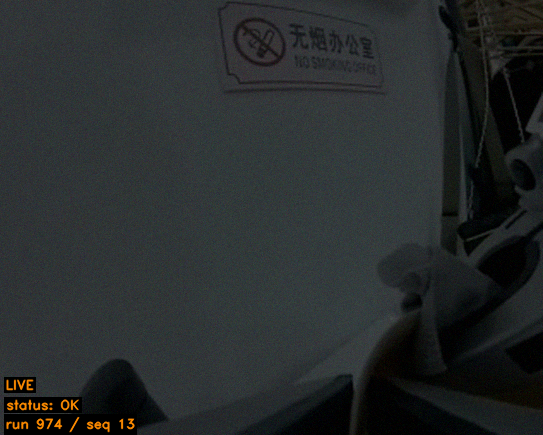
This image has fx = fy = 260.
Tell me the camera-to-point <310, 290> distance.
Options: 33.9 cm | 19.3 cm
33.9 cm
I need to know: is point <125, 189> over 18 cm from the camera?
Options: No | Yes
Yes
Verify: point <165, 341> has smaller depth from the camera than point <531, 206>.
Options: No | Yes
No
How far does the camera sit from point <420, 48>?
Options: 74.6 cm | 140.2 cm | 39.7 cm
39.7 cm
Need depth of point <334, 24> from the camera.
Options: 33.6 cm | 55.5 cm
33.6 cm
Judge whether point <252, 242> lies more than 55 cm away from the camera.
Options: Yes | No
No
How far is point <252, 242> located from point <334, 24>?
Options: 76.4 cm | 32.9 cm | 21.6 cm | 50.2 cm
32.9 cm
